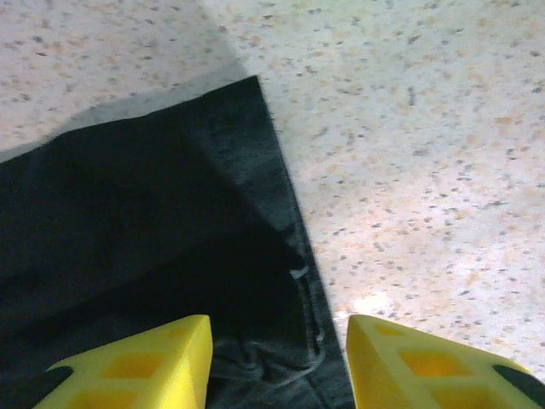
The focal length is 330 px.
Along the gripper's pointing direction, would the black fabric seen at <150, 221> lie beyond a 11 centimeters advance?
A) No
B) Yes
A) No
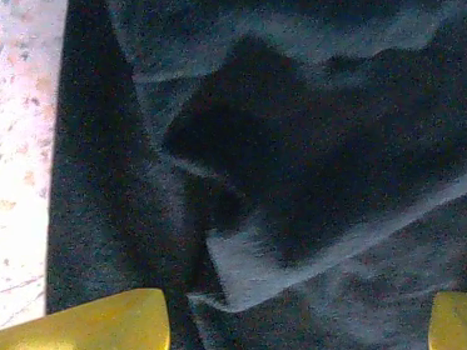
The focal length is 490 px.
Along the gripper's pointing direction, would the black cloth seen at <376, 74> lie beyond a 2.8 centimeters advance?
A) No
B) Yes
B) Yes
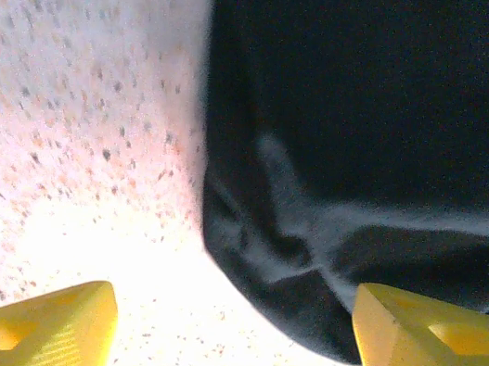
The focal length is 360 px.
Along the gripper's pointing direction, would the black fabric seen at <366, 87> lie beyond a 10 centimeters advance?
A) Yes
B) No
B) No
